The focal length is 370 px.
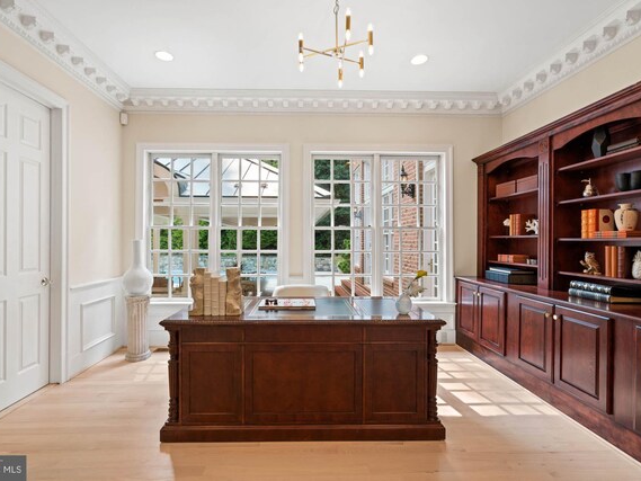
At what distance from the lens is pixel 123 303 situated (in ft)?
14.6

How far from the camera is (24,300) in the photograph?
303 centimetres

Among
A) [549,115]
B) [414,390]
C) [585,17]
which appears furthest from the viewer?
[549,115]

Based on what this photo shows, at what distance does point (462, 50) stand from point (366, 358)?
2.99 m

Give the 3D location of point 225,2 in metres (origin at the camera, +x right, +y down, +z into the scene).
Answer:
(-0.73, -1.82, 2.78)

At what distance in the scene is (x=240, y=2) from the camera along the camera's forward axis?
9.13 feet

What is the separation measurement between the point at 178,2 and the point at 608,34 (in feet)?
11.4

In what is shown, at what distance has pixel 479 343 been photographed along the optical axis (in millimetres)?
4115

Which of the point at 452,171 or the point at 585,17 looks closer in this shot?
the point at 585,17

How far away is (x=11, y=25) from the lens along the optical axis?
2777 mm

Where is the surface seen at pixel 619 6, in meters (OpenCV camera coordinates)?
(2.30, -1.81, 2.90)

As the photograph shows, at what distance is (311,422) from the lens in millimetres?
2441

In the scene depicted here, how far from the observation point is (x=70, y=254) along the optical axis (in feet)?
11.4

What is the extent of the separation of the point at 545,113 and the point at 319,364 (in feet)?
12.0

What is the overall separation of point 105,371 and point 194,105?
10.4 ft

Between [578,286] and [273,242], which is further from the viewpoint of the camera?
[273,242]

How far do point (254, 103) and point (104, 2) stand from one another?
6.15 feet

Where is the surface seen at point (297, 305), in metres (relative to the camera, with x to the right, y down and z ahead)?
(-0.17, 0.49, 2.76)

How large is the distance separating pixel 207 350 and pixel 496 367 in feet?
9.81

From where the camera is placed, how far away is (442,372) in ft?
12.3

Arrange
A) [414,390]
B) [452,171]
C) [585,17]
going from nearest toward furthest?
[414,390] → [585,17] → [452,171]

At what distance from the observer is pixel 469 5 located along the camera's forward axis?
2.86 m
